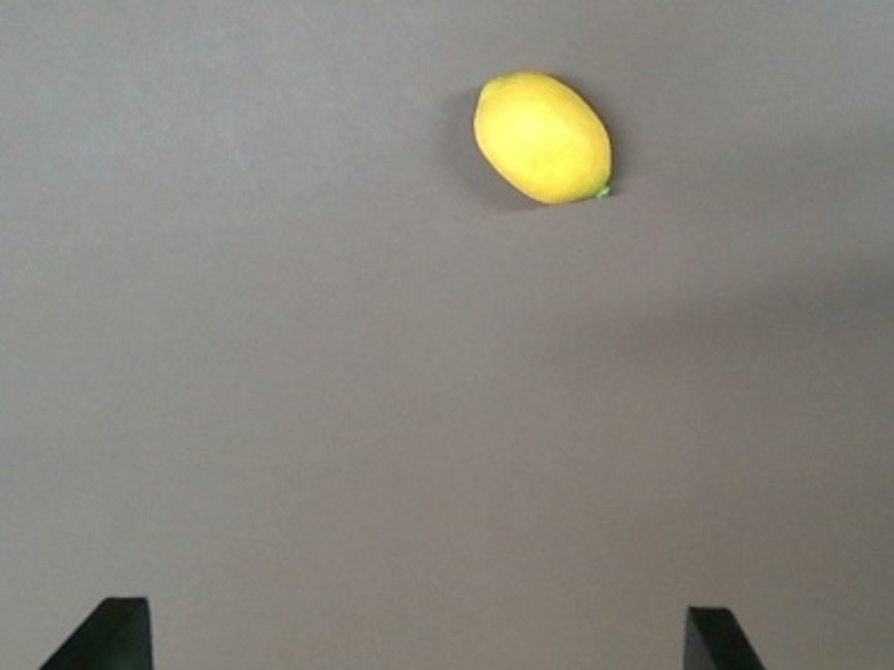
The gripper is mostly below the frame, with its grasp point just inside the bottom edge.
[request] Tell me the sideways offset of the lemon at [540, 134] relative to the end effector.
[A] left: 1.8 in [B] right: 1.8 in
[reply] [B]
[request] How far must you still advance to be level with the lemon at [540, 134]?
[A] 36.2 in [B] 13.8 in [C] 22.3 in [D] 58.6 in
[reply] [B]
